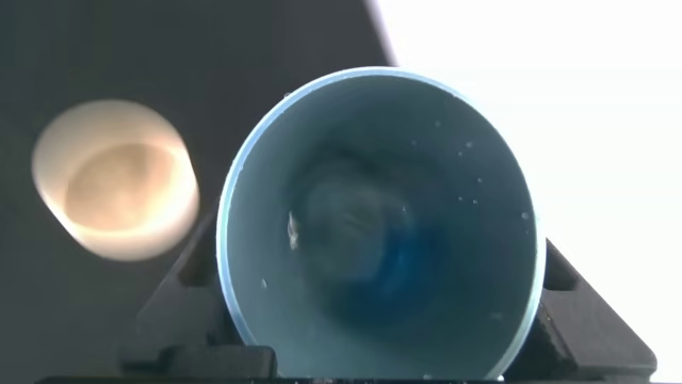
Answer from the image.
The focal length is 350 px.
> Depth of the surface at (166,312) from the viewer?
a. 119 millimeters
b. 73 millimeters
b.
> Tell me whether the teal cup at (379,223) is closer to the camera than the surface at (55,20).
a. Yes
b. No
a.
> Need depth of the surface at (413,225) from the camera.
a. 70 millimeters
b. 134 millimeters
b.
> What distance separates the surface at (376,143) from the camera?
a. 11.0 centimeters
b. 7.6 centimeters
a.
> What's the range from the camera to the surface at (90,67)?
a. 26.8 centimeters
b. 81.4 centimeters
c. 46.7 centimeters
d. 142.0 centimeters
a.
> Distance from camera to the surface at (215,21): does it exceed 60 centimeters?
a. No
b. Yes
a.
